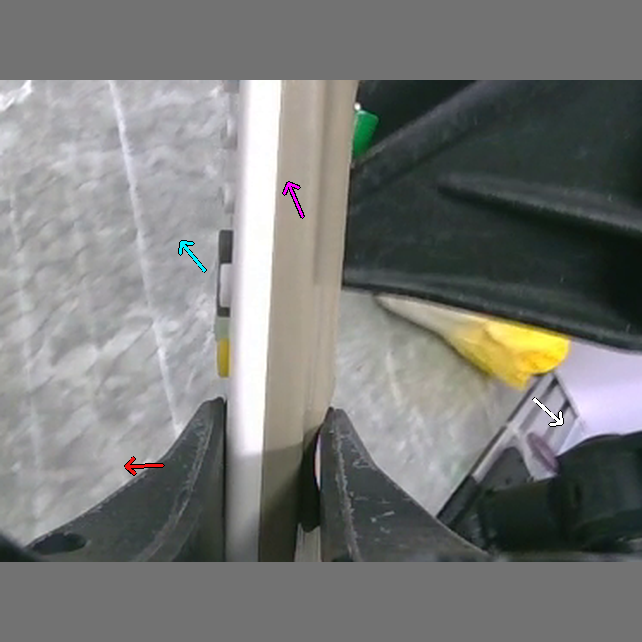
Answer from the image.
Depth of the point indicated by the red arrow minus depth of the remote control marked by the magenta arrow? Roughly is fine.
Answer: Relative to the remote control marked by the magenta arrow, the point indicated by the red arrow is further back by 212 millimetres.
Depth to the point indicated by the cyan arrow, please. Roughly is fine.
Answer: By my estimate, the point indicated by the cyan arrow is 412 millimetres from the camera.
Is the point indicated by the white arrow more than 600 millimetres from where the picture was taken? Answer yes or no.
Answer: yes
